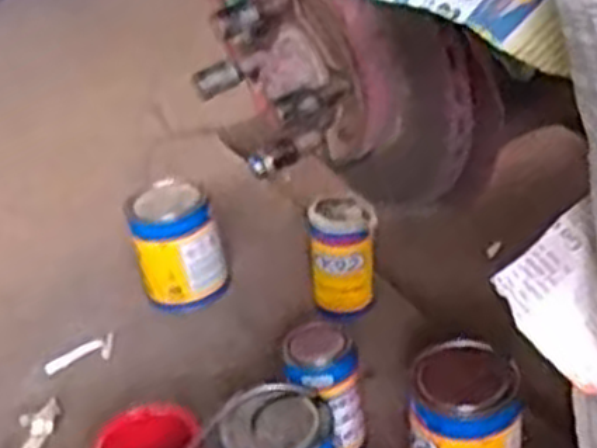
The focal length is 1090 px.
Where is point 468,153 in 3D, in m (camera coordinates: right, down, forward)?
(0.111, -0.046, 0.711)

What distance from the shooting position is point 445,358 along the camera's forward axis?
101.3 centimetres

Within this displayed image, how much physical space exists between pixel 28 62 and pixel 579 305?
179.5 centimetres

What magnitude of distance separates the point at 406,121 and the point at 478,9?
0.983ft

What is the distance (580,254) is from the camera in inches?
17.17

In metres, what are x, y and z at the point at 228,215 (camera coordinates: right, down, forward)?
(-0.100, -0.012, 1.570)

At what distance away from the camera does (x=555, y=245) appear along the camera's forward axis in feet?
1.442

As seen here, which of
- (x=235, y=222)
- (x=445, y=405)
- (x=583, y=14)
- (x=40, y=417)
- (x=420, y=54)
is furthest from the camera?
(x=235, y=222)

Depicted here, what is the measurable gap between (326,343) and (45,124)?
94.8 cm

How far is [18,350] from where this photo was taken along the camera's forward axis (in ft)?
4.436

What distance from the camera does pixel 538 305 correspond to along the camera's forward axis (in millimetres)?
428

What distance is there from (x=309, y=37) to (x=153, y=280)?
69.4 centimetres

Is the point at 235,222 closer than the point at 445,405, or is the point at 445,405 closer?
the point at 445,405

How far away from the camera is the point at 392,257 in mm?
1718

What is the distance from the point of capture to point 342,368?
3.484 feet

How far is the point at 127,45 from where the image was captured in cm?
201.8

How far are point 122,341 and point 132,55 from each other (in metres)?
0.779

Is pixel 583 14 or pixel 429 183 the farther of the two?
pixel 429 183

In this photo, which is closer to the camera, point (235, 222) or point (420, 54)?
point (420, 54)

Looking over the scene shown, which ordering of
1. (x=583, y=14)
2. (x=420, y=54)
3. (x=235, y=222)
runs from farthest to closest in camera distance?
(x=235, y=222), (x=420, y=54), (x=583, y=14)

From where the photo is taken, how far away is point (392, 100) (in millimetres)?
715

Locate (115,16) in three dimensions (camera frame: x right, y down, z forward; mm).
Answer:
(-352, -402, 2148)

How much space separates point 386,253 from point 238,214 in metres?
0.268
